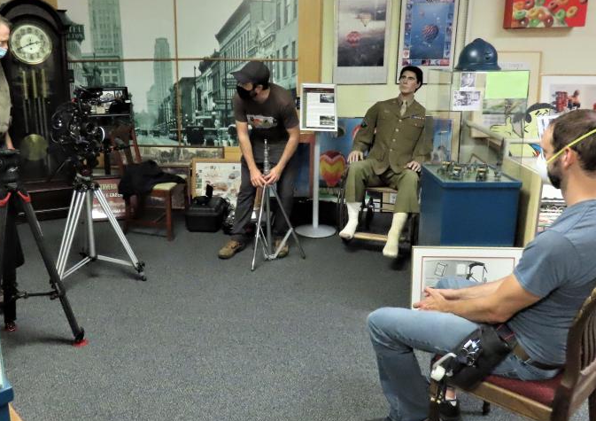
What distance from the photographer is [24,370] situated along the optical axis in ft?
7.99

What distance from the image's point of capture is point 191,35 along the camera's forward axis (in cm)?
496

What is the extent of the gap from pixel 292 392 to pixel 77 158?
6.32ft

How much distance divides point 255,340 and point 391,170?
1.81 meters

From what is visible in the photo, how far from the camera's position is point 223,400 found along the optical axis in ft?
7.50

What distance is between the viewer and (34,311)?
9.84 feet

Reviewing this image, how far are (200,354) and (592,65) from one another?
4.04m

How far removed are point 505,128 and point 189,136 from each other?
9.47ft

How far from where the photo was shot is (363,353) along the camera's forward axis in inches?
106

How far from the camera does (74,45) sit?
4.95m

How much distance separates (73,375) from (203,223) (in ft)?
7.15

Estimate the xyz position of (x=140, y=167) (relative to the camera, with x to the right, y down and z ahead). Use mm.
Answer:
(-1292, -355, 4438)

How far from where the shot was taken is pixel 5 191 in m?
2.36

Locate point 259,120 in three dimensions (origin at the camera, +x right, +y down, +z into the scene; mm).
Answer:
(-280, -649, 3993)

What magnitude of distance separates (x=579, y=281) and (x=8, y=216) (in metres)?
2.41

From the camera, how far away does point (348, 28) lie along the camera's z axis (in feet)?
15.7

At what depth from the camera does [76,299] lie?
125 inches

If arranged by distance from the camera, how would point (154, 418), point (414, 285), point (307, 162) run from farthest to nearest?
point (307, 162), point (414, 285), point (154, 418)

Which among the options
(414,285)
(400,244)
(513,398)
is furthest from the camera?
(400,244)

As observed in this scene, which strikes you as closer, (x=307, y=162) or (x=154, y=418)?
(x=154, y=418)

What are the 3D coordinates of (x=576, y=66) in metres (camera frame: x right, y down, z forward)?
(2.30, -1.19, 4.76)

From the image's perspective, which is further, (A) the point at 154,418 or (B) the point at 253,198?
(B) the point at 253,198
